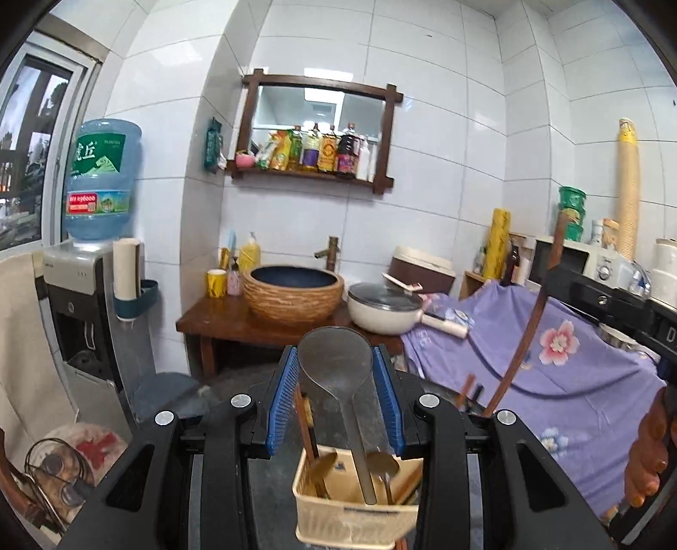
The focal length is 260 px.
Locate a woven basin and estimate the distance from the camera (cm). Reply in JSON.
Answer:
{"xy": [293, 296], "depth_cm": 81.5}

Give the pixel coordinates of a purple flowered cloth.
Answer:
[564,360]

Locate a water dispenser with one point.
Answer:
[79, 303]

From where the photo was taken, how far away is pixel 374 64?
1026 millimetres

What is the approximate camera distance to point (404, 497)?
0.211m

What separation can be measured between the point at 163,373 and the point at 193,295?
34.4 centimetres

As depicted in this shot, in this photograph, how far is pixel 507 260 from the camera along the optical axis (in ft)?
3.337

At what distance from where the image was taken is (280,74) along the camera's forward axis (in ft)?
3.289

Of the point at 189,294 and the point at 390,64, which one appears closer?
the point at 189,294

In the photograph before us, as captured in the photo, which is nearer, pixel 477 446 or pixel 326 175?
pixel 477 446

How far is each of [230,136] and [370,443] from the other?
4.199 ft

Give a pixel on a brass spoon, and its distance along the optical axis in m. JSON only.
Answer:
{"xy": [321, 466], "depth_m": 0.204}

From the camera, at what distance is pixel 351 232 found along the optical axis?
4.011ft

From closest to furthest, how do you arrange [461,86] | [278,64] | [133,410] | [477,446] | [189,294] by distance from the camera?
[477,446], [133,410], [189,294], [278,64], [461,86]

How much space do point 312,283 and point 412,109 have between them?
0.996 metres

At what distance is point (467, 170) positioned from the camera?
47.37 inches

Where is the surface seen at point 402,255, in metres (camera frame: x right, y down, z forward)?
(0.270, -0.084, 1.089)

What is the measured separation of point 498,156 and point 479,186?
25.2 centimetres

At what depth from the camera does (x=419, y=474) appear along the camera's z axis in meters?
0.214

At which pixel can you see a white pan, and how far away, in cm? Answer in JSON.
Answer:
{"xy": [384, 310], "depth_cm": 83.9}

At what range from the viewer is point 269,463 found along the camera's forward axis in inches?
13.34

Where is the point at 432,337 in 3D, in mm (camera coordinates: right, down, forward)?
(331, 216, 863)

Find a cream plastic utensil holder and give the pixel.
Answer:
(350, 516)
